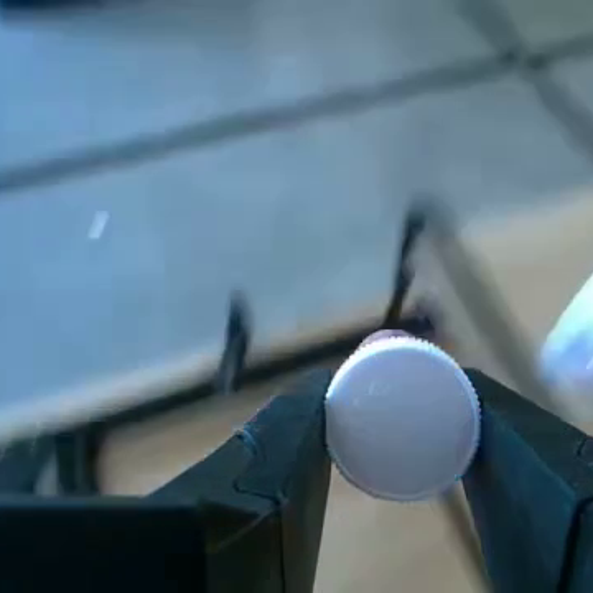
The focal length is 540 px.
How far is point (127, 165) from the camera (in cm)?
166.9
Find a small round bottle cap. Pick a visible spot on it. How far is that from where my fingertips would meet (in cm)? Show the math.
Where the fingertips would meet: at (402, 394), depth ≈ 11.0 cm
Small round bottle cap: at (402, 397), depth ≈ 9.3 cm
Forward = object depth - fingertip depth = 9.3 - 11.0 = -1.7 cm
Right of the fingertips ≈ -0.1 cm
Down from the fingertips ≈ -0.2 cm
Straight-line distance = √(forward² + right² + down²) = √((-1.7)² + (-0.1)² + (-0.2)²) = 1.7 cm
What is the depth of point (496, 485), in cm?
8.2
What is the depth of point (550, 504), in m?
0.066
